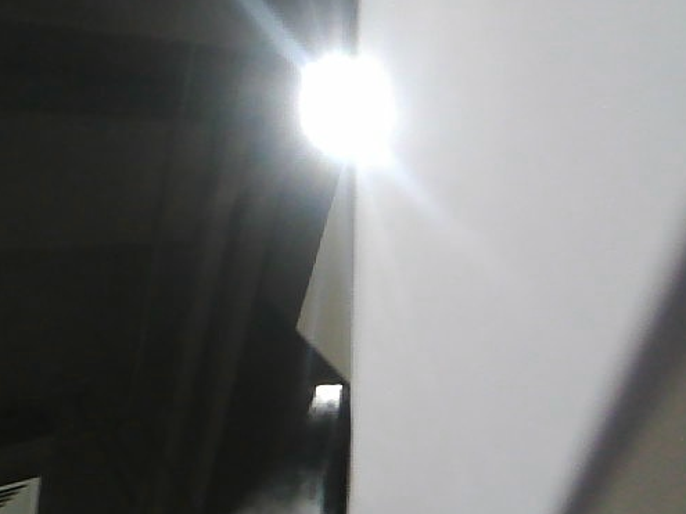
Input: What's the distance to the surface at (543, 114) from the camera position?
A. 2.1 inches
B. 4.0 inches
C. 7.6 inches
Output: A
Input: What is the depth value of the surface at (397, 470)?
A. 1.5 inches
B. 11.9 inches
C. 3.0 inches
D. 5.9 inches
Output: C
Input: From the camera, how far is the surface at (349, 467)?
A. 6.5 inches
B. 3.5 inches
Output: B
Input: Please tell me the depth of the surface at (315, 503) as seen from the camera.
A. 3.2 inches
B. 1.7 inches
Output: A
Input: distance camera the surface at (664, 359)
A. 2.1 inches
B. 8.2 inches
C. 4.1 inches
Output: A
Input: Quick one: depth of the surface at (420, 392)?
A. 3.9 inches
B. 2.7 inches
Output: B
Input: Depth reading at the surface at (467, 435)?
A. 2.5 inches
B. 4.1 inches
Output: A
